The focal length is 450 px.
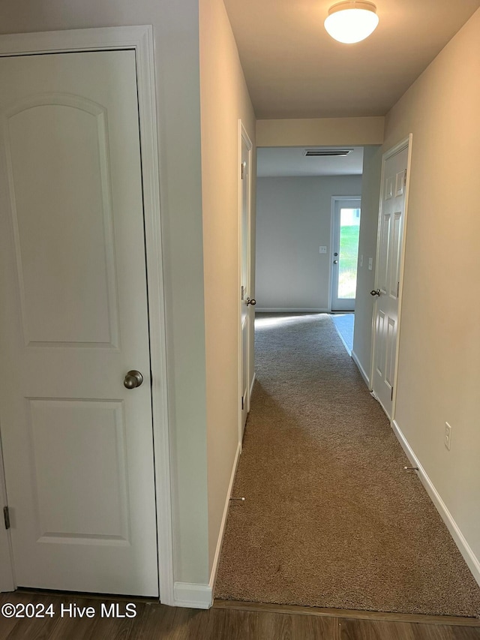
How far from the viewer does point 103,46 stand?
1455 millimetres

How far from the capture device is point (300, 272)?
314 inches

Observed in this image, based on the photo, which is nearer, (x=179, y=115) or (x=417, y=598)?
(x=179, y=115)

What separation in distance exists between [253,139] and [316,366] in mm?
2431

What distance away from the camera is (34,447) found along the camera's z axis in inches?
68.3

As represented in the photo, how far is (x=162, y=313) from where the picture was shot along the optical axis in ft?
5.16

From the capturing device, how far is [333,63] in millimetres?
2520

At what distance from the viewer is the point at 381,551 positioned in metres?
2.05

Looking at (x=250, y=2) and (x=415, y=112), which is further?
(x=415, y=112)

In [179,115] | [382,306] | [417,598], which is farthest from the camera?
[382,306]

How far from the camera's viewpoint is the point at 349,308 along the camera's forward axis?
810cm

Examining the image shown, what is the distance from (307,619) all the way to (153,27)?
214 centimetres

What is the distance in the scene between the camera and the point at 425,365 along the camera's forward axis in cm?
260

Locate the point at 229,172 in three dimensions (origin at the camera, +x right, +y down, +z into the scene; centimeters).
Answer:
(-5, -73, 222)

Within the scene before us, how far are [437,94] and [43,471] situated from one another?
269 centimetres

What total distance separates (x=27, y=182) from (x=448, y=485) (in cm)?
229

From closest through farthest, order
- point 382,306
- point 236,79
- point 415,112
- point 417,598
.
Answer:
point 417,598 → point 236,79 → point 415,112 → point 382,306

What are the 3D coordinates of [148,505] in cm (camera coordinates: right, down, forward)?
(-35, 71, 172)

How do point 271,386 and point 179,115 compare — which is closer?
point 179,115

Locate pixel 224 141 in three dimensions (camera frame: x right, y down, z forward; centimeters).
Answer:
(-7, -81, 204)

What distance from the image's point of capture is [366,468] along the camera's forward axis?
2777mm

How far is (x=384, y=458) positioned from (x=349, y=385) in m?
1.39

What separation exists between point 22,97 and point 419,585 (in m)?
2.38
